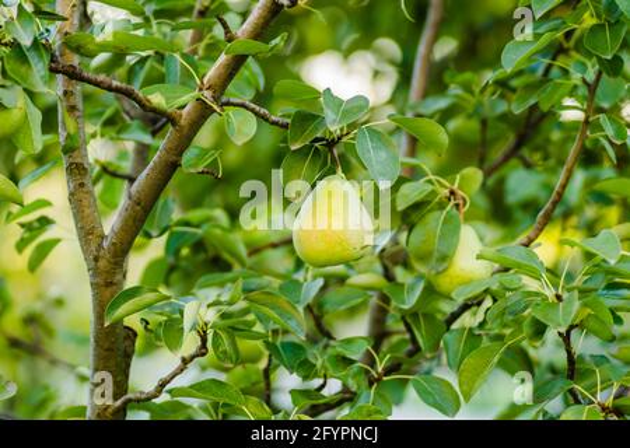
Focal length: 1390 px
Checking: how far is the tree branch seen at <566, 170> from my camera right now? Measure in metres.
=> 1.375 m
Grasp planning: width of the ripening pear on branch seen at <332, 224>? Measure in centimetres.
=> 7.1 cm
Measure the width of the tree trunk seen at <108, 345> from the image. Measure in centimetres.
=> 4.1 cm
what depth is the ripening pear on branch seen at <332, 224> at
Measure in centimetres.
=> 126.4 cm
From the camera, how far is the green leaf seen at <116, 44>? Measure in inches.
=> 47.3 in
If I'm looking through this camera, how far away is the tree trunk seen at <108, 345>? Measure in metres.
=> 1.317 m
